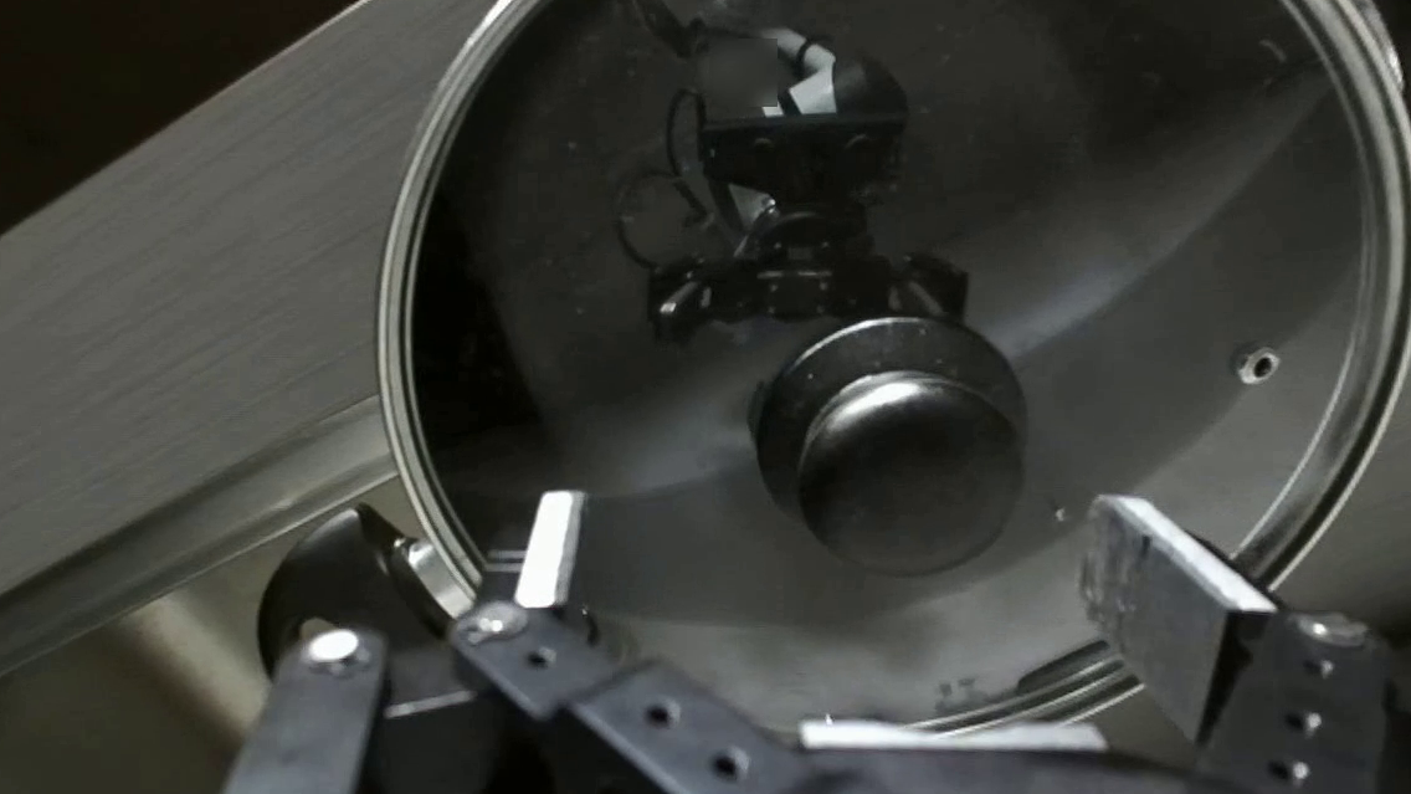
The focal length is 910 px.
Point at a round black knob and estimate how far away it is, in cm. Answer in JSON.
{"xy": [891, 406], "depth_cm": 18.0}
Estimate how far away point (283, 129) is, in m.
0.310
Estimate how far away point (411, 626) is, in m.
0.269
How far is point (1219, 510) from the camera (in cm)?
24.8
